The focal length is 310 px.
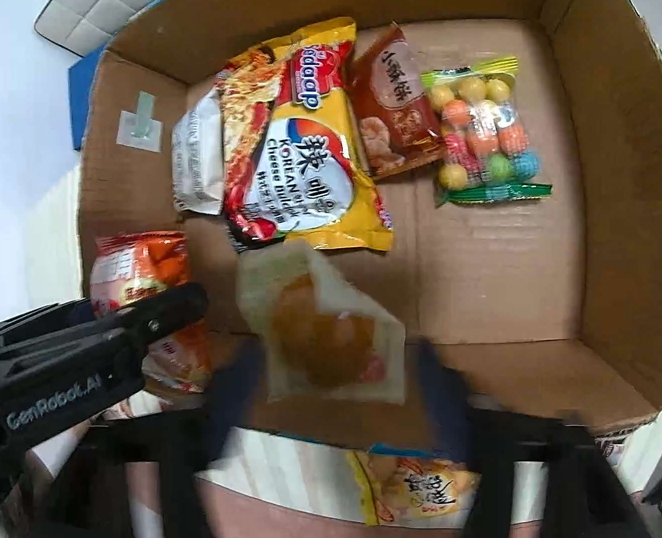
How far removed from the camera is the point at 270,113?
180mm

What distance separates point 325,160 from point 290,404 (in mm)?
135

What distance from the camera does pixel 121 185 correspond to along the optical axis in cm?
19.9

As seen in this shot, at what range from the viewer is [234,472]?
30.6 centimetres

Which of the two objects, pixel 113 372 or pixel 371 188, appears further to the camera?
pixel 371 188

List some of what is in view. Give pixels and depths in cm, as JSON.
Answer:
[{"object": "yellow snack pack", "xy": [418, 488], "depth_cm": 18.6}, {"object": "red-brown packet", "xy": [393, 107], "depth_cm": 16.2}, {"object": "yellow Korean cheese noodle pack", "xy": [308, 157], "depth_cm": 17.7}, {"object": "white packet", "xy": [198, 157], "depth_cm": 19.8}]

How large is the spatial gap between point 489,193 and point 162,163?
0.26m

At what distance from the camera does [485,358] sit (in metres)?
0.17

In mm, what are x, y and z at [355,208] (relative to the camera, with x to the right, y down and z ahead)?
(15, -38, 189)

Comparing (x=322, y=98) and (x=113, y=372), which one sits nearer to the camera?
(x=113, y=372)

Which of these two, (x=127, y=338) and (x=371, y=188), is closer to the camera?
(x=127, y=338)

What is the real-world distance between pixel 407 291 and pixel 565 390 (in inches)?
4.78

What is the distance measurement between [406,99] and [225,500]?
1.642 feet

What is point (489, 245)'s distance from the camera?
0.18m

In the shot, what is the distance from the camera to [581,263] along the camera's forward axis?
0.16 meters

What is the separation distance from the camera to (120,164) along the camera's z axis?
0.640ft

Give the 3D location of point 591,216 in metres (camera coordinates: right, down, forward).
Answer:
(0.170, -0.033, 0.146)

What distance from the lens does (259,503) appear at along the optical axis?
30.4 centimetres
